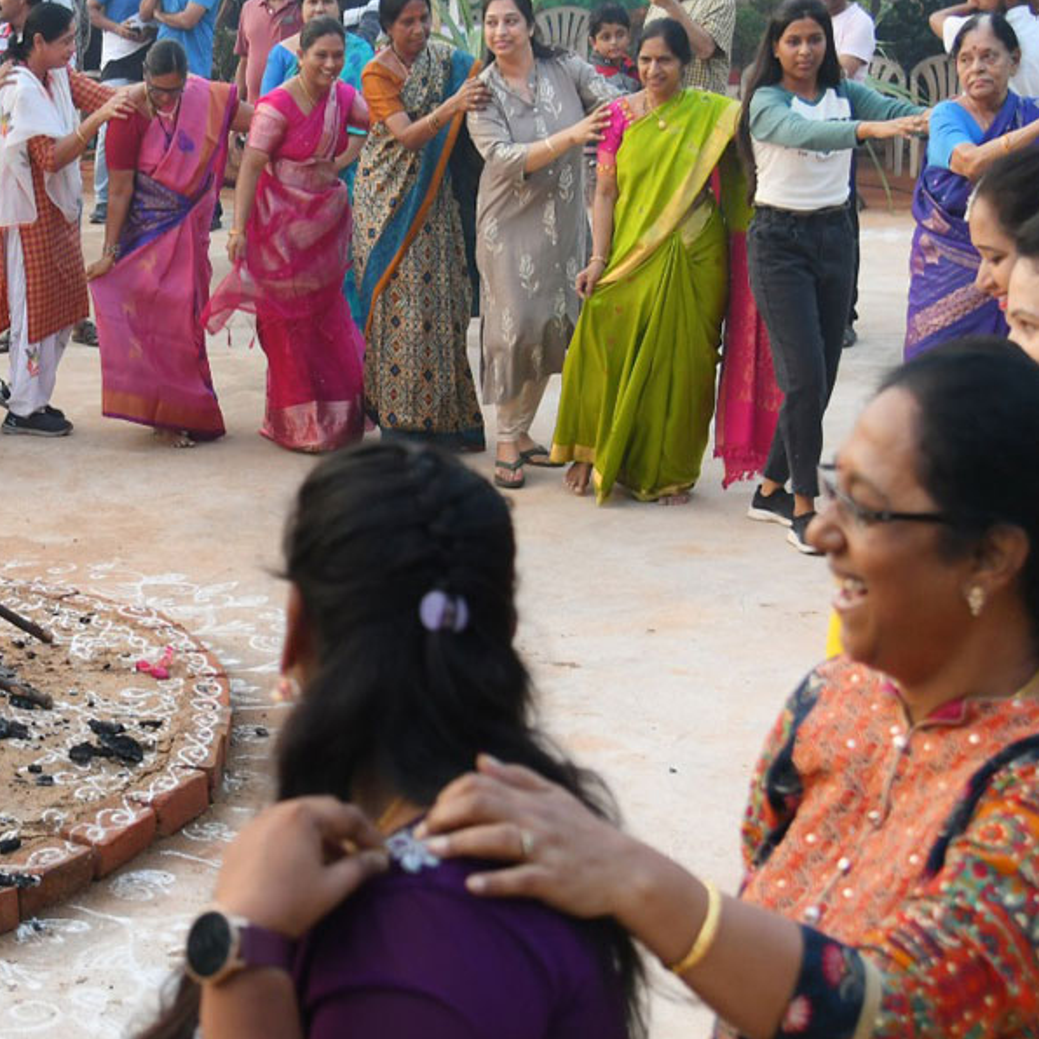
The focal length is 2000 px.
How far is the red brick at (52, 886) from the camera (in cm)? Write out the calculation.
Opposite edges: (18, 893), (95, 861)
Physical span ~ 17.8 cm
Apparent span = sqrt((95 - 18)**2 + (893 - 861)**2) = 83 px
Distance = focal length * physical span / apparent span = 2000 * 17.8 / 83 = 428.9 cm
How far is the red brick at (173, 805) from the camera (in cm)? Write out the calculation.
Opposite edges: (150, 807), (208, 774)
Physical span ~ 15.7 cm
Apparent span = sqrt((208 - 150)**2 + (807 - 774)**2) = 67 px
Distance = focal length * physical span / apparent span = 2000 * 15.7 / 67 = 468.7 cm
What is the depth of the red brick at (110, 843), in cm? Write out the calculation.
Opposite edges: (65, 832), (156, 818)
Physical span ~ 20.6 cm
Apparent span = sqrt((156 - 65)**2 + (832 - 818)**2) = 92 px
Distance = focal length * physical span / apparent span = 2000 * 20.6 / 92 = 447.8 cm
